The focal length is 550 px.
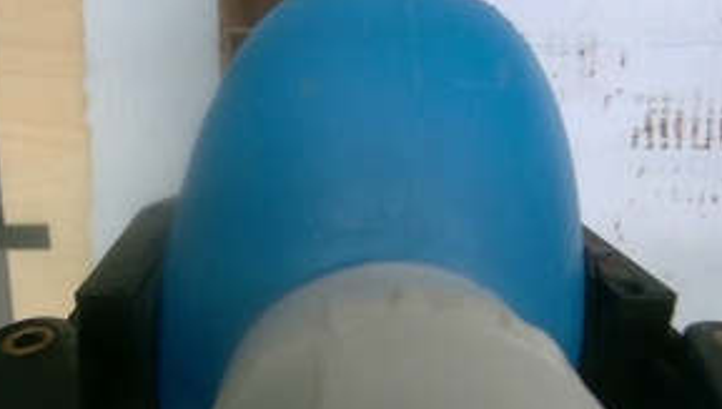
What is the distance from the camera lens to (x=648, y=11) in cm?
42.6

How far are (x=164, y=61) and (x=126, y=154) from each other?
0.079m

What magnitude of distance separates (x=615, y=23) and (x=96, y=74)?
39.4cm

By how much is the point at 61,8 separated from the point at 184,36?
10.0 cm

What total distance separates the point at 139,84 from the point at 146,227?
354mm

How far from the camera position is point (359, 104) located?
0.249ft

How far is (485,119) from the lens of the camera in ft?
0.258

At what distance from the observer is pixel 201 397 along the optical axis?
2.90 inches

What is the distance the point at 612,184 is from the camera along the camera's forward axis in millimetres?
449

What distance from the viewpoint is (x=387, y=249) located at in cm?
7.1

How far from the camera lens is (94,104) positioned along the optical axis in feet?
1.327

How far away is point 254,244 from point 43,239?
43.8 centimetres

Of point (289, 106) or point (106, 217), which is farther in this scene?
point (106, 217)

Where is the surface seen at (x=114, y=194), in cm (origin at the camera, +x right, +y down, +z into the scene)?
(-20.0, -0.8, 41.9)

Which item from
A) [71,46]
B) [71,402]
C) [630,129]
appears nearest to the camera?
[71,402]

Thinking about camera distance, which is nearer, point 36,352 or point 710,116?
point 36,352

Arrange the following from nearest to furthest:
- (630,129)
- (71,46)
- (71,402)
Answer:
(71,402) < (71,46) < (630,129)

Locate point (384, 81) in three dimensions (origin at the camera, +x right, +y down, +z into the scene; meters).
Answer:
(0.003, -0.017, 0.077)

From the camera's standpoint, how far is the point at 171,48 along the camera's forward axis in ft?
1.316

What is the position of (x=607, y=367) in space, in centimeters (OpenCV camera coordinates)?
(3.6, 2.4, 8.4)

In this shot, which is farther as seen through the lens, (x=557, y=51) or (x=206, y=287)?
(x=557, y=51)

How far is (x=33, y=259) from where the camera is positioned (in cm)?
43.3
